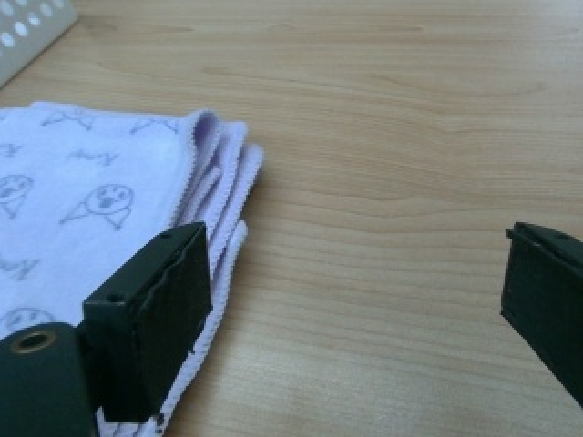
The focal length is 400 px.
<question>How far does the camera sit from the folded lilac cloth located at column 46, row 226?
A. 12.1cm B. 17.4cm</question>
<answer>B</answer>
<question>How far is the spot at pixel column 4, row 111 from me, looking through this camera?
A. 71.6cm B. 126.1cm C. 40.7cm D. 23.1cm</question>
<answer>D</answer>
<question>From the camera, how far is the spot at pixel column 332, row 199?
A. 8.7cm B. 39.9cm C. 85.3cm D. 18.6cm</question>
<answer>D</answer>
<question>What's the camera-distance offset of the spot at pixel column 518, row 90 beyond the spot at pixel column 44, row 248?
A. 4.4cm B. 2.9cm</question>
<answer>A</answer>
